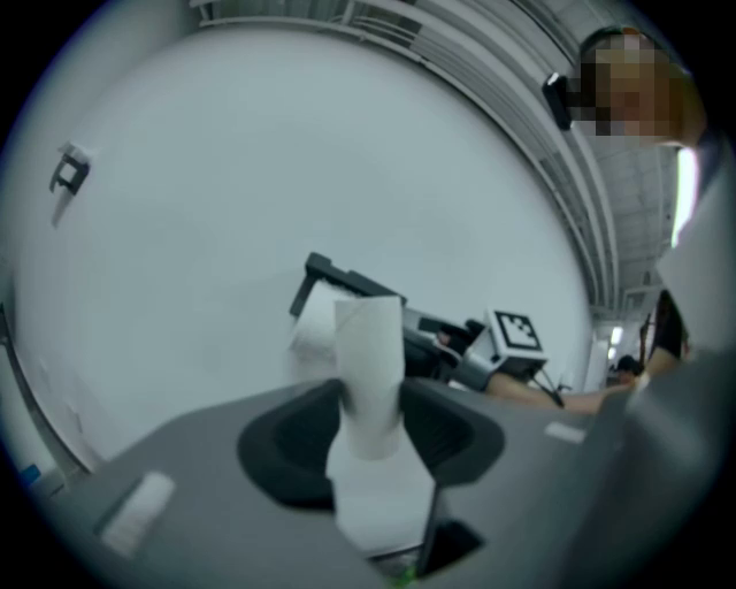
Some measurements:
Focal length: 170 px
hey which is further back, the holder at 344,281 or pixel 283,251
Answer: Pixel 283,251.
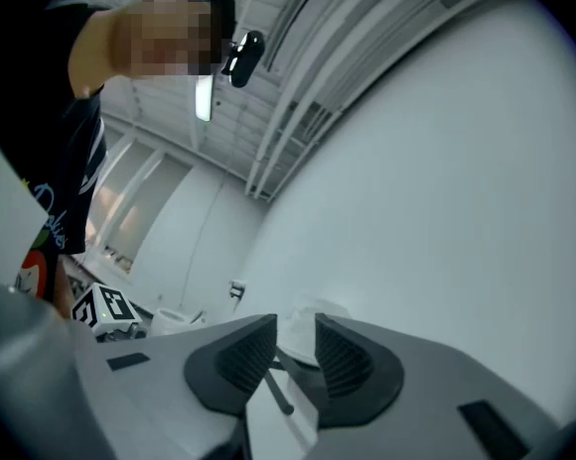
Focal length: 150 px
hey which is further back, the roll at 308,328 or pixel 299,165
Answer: Pixel 299,165.
